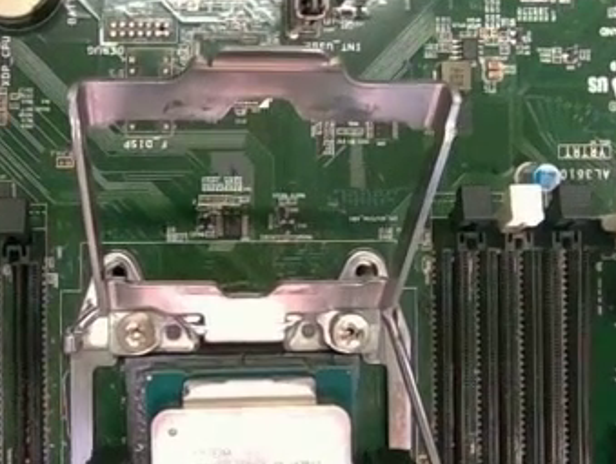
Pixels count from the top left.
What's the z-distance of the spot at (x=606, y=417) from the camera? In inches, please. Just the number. 6.5
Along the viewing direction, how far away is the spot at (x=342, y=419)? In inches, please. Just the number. 6.3
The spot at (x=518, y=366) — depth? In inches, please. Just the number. 6.7
